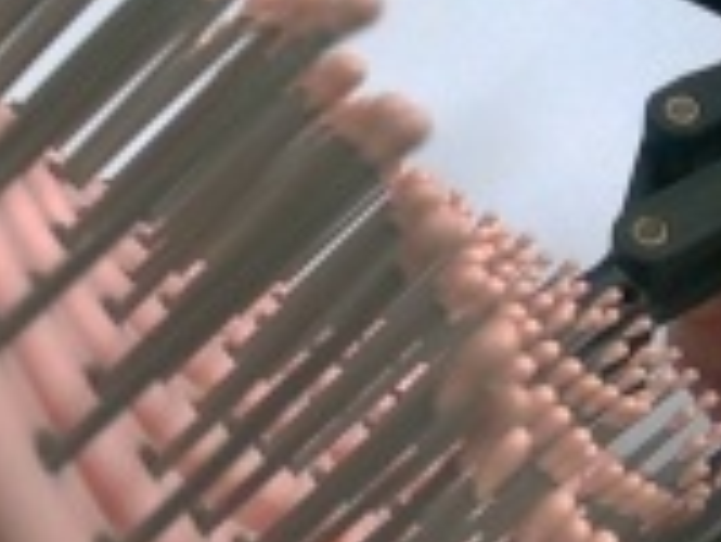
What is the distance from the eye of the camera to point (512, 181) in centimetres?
38.1

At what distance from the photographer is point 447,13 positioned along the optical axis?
0.45m

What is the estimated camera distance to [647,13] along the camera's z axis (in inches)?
19.53

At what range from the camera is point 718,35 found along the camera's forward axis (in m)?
0.50

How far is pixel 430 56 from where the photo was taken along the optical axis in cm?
42.3

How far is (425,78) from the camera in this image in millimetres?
410

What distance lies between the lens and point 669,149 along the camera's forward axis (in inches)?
7.09

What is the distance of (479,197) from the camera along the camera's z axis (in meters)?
0.37

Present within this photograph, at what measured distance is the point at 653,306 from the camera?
0.18 m
